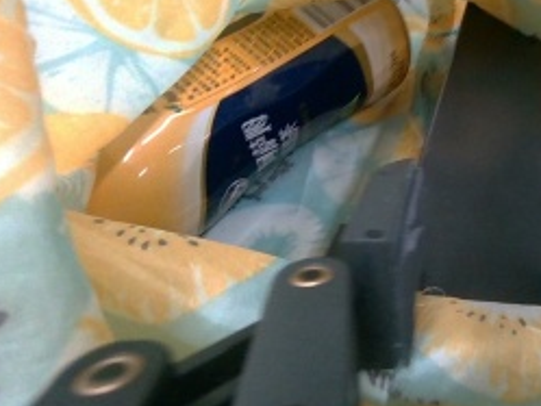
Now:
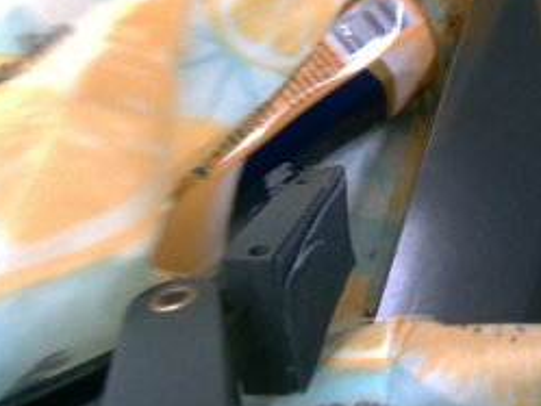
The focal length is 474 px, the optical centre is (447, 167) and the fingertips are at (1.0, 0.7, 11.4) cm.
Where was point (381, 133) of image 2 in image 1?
[373, 127]
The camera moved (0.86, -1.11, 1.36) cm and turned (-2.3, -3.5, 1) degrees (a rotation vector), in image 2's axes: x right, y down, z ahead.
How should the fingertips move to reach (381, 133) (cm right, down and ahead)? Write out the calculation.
Same point in image 1: (373, 127)
Lens distortion: small
Corrected for the turn = (373, 127) rotated by (2.3, 3.5, -1) degrees = (401, 109)
Disparity in y = 109 - 133 = -24 px
Pixels from centre = 109 - 167 = -58 px
Depth = (focal length × move down - pixels from centre × move ahead) / disparity = (474 × (-1.11) - (-58) × 1.36) / (-24) = (-526.14 - (-78.88)) / (-24) = -447.26 / (-24) = 18.6 cm
Right of the camera = (x - centre x) × depth / focal length = (381 - 447) × 18.6 / 474 = -2.6 cm
Down from the camera = (y - centre y) × depth / focal length = (133 - 167) × 18.6 / 474 = -1.3 cm
Offset = (right, down, depth) - fingertips = (-2.6, -1.3, 18.6) - (1.0, 0.7, 11.4) = (-3.6, -2.0, 7.2) cm
Is that point where the fingertips would close? no
